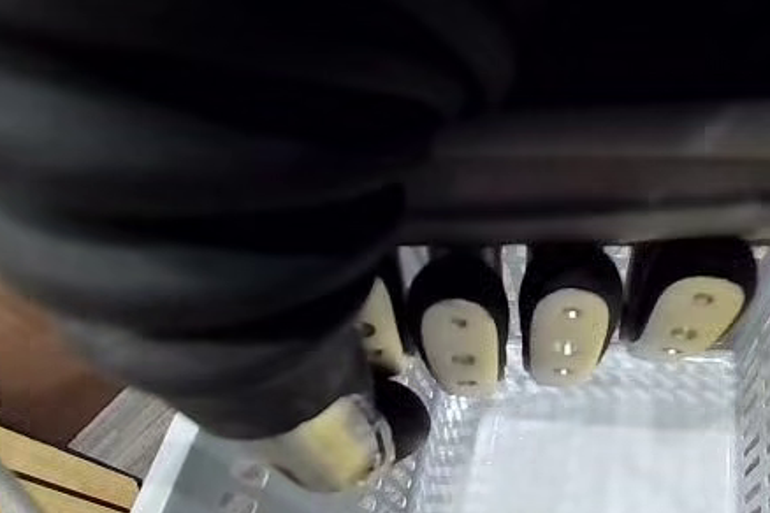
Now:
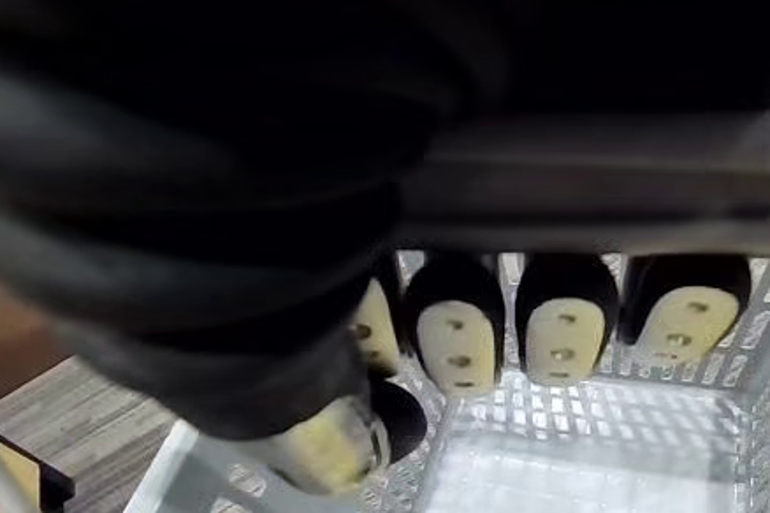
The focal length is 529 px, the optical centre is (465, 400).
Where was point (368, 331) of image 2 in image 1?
on the gripper
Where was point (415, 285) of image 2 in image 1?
on the gripper
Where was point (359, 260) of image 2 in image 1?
on the gripper
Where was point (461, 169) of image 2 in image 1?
on the gripper
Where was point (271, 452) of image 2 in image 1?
on the gripper
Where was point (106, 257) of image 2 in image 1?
on the gripper
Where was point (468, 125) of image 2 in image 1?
on the gripper
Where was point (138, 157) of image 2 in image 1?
on the gripper
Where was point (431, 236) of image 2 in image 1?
on the gripper
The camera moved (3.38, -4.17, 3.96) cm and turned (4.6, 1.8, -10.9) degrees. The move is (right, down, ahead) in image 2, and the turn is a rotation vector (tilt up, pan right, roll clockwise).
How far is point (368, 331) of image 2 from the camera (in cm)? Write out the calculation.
Same point in image 1: it moves with the camera, so can't triangulate
Estimated depth: about 9.2 cm
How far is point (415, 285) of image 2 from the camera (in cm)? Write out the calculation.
Same point in image 1: it moves with the camera, so can't triangulate
Estimated depth: about 8.6 cm
